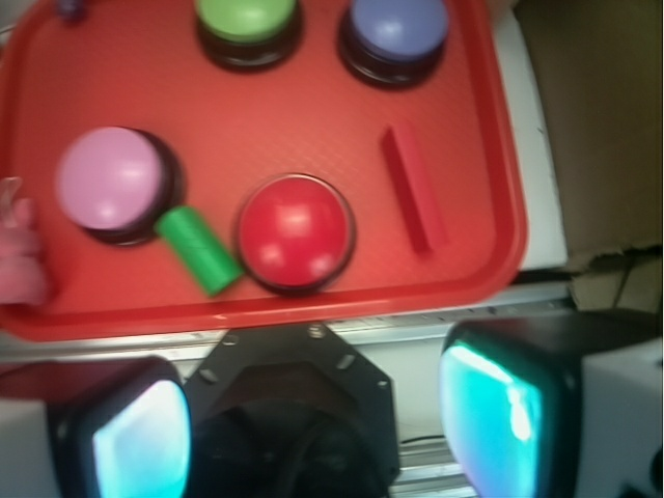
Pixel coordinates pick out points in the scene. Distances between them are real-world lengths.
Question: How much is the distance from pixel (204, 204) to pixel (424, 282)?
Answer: About 17.4 cm.

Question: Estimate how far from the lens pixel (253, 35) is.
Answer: About 24.0 cm.

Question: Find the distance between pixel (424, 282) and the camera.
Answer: About 25.4 cm.

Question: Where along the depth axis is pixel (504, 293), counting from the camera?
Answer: About 25.6 cm.

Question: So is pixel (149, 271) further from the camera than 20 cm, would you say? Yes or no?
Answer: Yes.

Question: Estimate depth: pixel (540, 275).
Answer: About 26.0 cm.

